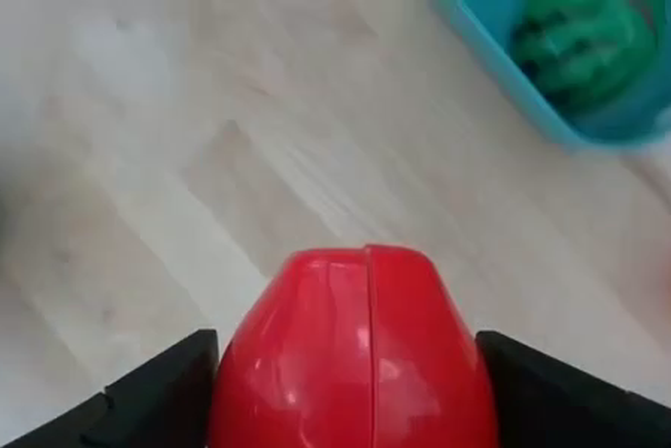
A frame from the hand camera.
[INFO] viewer distance to the red produce near (x=351, y=392): 7.9 centimeters
[INFO] lateral correction for the red produce near (x=351, y=392): 0.3 centimeters left
